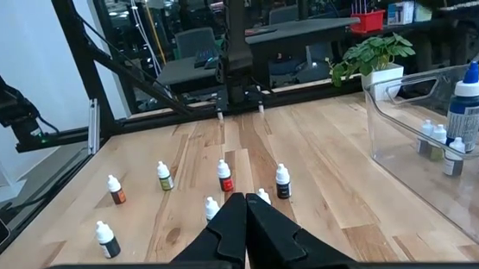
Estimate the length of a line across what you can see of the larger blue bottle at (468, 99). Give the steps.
True size ≈ 9.4 cm
Edges: (460, 136), (476, 63)
Size in the image = √((476 - 460)² + (136 - 63)²) = 75 px
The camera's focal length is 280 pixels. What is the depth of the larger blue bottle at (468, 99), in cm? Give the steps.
Distance = focal length × true size / size in the image = 280 × 9.4 / 75 = 35.1 cm
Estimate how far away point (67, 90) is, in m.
2.949
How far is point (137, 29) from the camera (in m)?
3.274
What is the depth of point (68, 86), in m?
2.961
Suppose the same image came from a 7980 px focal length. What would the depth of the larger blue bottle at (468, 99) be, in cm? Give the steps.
Distance = focal length × true size / size in the image = 7980 × 9.4 / 75 = 1000.2 cm
